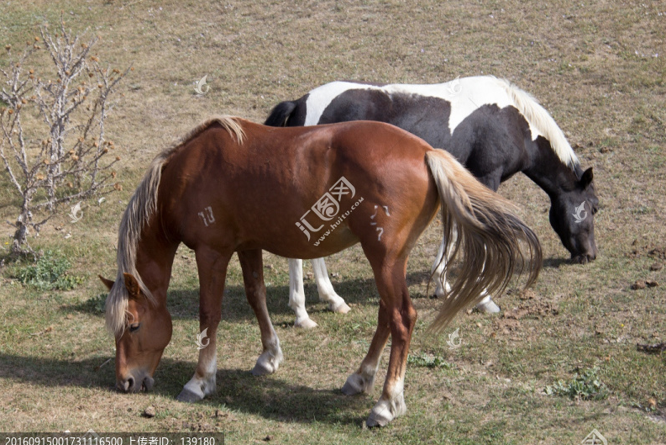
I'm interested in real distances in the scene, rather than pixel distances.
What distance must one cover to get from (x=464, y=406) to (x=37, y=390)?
3.46 metres

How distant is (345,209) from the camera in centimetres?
1075

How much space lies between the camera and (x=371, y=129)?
11081mm

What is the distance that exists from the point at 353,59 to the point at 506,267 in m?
18.6

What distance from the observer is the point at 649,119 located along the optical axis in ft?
76.8

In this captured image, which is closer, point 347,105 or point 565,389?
point 565,389

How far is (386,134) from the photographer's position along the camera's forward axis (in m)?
11.0

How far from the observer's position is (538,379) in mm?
12165

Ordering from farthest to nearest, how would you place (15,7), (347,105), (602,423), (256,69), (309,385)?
1. (15,7)
2. (256,69)
3. (347,105)
4. (309,385)
5. (602,423)

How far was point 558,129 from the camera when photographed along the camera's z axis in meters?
16.2

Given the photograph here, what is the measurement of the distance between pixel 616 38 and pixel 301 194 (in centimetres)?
1863

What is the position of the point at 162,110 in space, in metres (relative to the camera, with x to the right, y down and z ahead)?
(-3.33, -2.18, 27.05)

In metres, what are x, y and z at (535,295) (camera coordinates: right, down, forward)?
(2.27, 0.82, 15.59)

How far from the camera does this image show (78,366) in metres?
12.7

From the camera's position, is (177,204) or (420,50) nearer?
(177,204)

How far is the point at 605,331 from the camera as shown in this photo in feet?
44.4

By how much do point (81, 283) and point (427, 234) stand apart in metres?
5.28

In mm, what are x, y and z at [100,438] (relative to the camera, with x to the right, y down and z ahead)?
(-1611, 1494, 9618)

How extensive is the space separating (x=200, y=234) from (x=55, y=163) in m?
8.06

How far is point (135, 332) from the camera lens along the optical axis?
11.3 m

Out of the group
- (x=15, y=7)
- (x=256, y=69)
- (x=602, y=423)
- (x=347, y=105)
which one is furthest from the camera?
(x=15, y=7)

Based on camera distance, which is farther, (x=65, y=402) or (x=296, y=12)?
(x=296, y=12)

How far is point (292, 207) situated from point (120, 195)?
429 inches
